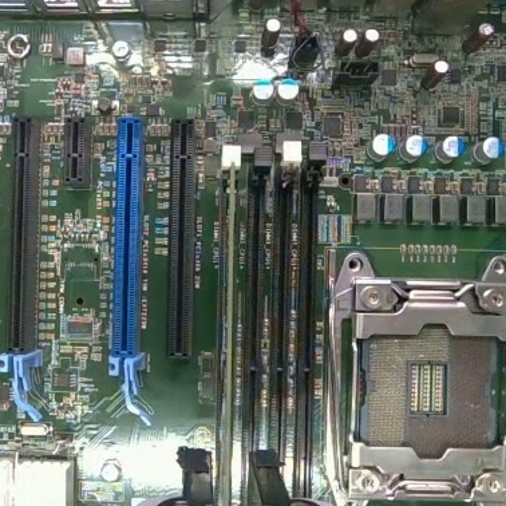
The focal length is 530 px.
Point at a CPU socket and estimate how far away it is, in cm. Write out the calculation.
Position in the image: (433, 418)
Edges: (431, 499), (439, 280)
Span in pixels = sqrt((439 - 431)^2 + (499 - 280)^2) = 219 px
Physical span: about 8.3 cm
Distance from the camera = focal length * physical span / span in pixels = 530 * 8.3 / 219 = 20.1 cm
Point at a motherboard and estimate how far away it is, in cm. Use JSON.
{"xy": [180, 234], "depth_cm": 20.4}
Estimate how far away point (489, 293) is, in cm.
19.6
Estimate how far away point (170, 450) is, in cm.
20.5
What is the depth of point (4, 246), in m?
0.208
